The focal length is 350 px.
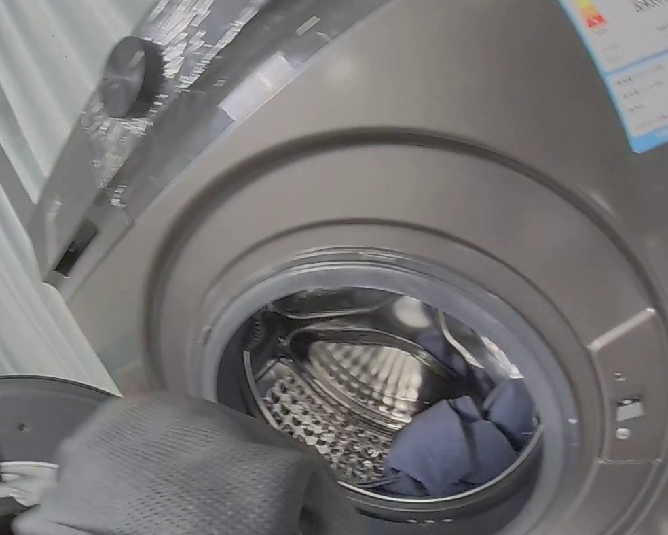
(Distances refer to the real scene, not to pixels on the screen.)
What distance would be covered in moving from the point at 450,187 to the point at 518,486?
27.2 cm

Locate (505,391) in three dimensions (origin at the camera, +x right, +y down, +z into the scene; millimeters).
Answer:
(244, 161, 462)

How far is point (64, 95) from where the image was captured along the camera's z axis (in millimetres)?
861

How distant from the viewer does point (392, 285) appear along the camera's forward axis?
211mm

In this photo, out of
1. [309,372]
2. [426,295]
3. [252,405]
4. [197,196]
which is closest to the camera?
[426,295]

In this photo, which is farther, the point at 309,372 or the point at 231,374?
the point at 309,372

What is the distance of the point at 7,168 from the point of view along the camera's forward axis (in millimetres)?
1029

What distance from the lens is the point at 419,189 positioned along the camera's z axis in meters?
0.195

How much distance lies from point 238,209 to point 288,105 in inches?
3.11

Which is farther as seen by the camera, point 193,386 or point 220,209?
point 193,386

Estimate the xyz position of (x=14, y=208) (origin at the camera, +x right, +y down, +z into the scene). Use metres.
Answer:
(-1.245, -0.301, 1.059)

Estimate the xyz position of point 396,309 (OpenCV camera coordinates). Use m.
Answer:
(0.094, 0.061, 0.536)

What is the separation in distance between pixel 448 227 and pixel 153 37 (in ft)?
0.748

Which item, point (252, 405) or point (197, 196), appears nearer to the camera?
point (197, 196)

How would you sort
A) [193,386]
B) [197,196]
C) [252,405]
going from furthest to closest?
[252,405] > [193,386] > [197,196]

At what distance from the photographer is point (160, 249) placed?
0.266 m

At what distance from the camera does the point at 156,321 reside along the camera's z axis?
0.308 m

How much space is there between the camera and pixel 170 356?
32.0 cm

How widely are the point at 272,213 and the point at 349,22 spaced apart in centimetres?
12.1

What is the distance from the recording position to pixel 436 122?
17.6 cm

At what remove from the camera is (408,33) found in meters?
0.164

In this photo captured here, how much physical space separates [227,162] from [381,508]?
1.278 feet

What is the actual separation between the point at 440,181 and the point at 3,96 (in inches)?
64.62
